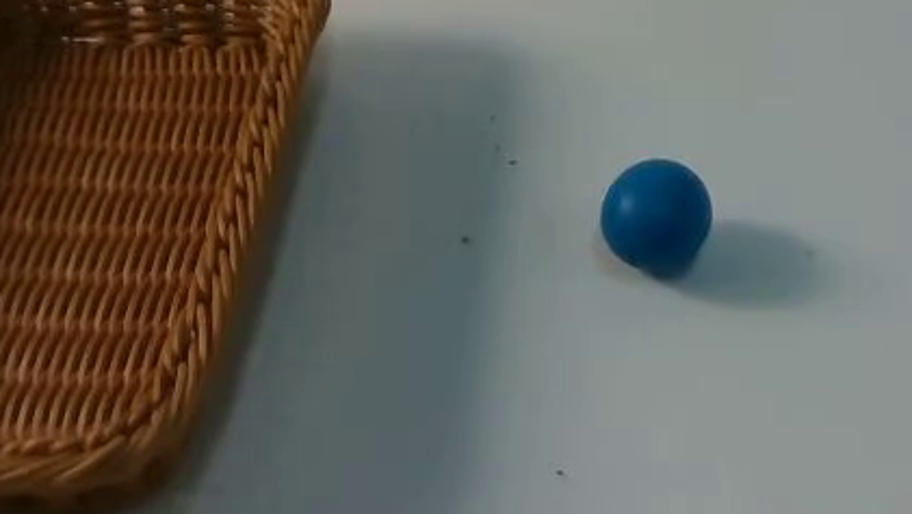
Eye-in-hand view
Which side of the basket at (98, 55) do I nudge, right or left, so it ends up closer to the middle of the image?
left
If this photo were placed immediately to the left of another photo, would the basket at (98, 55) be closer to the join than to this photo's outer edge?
no
